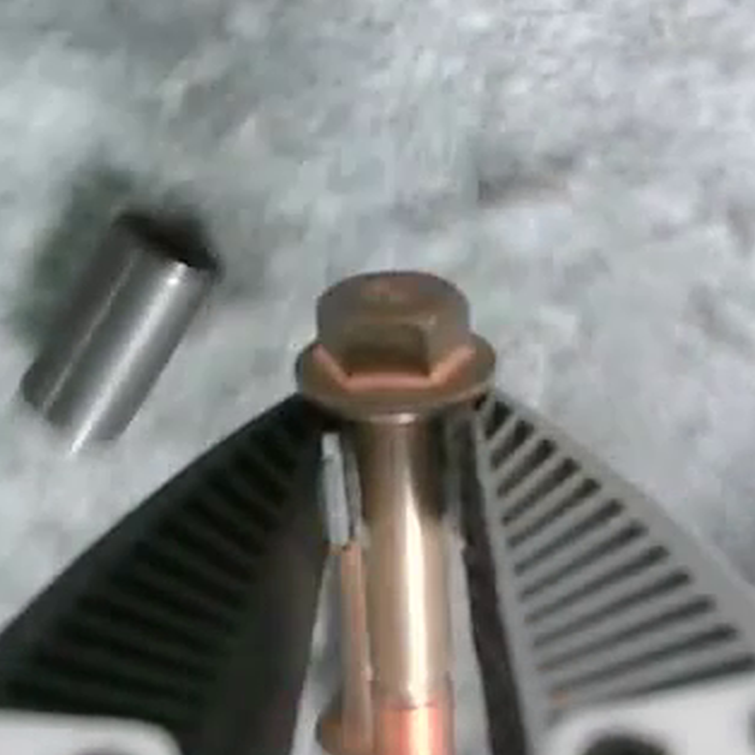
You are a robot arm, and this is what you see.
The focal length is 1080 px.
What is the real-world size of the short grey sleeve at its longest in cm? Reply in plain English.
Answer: 3.7 cm end to end.
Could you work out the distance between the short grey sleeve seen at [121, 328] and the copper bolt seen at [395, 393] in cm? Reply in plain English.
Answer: Approximately 5.6 cm.
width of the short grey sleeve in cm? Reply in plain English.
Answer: Approximately 1.7 cm.
